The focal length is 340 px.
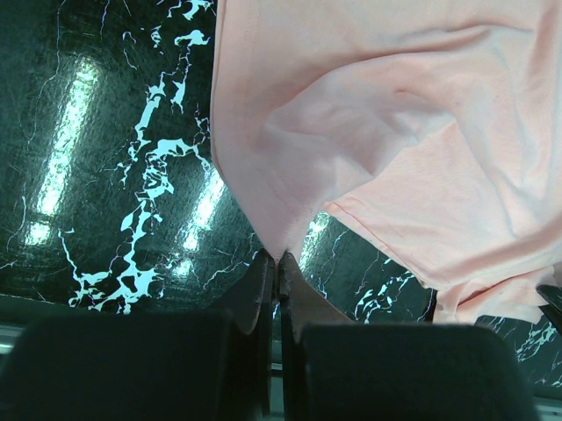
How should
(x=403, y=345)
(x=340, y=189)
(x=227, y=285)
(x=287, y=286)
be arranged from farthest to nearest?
(x=227, y=285) > (x=340, y=189) > (x=287, y=286) > (x=403, y=345)

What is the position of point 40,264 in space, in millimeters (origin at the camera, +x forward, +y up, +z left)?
(254, -38, 182)

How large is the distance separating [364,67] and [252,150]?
0.379 ft

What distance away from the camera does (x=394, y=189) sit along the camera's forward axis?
0.320 metres

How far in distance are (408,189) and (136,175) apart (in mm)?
239

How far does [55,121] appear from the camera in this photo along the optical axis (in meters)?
0.226

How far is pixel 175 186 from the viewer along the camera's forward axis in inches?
10.50

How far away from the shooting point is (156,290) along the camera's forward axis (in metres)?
0.293

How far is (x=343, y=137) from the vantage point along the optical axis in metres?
0.264

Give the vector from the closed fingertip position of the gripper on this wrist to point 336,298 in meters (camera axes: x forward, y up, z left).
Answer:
(0.213, -0.071, -0.059)

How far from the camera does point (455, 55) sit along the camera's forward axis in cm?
29.2

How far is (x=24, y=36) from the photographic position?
206 millimetres

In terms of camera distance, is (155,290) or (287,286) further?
(155,290)

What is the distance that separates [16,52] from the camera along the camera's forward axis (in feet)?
0.681

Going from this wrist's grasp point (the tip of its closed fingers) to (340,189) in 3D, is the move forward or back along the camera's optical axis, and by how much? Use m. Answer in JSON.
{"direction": "forward", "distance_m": 0.087}

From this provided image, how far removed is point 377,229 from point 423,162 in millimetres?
77

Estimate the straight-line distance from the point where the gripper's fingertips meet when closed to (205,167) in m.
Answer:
0.145

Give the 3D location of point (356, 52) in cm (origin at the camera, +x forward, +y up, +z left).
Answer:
(27.0, 12.8, -5.8)

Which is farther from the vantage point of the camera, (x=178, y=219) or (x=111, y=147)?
(x=178, y=219)

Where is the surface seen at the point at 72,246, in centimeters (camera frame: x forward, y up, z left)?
(25.7, -2.5, 15.9)

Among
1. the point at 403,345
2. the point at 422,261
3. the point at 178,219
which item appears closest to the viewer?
the point at 403,345

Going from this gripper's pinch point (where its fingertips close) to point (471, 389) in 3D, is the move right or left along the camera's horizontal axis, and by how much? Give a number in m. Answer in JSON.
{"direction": "right", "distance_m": 0.019}

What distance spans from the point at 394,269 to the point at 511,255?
0.147m

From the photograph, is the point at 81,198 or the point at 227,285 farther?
the point at 227,285

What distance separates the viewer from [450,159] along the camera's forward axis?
319mm

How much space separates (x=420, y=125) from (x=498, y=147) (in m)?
0.133

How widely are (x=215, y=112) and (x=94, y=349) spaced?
0.235m
